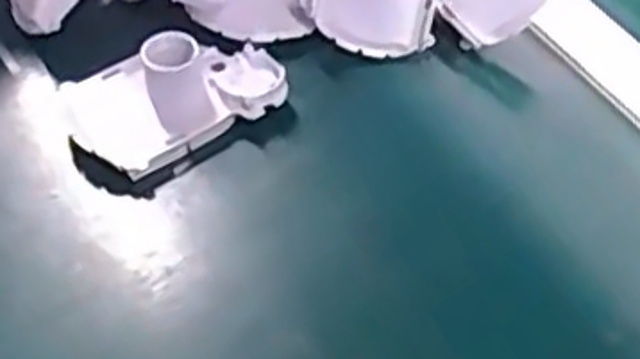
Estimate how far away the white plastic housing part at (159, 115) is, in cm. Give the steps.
Opposite edges: (78, 146), (263, 49)
Actual size ~ 10.1 cm
Apparent size = sqrt((263 - 78)**2 + (146 - 49)**2) = 209 px
Focal length ~ 1040 px
Distance from the camera = focal length * actual size / apparent size = 1040 * 10.1 / 209 = 50.3 cm
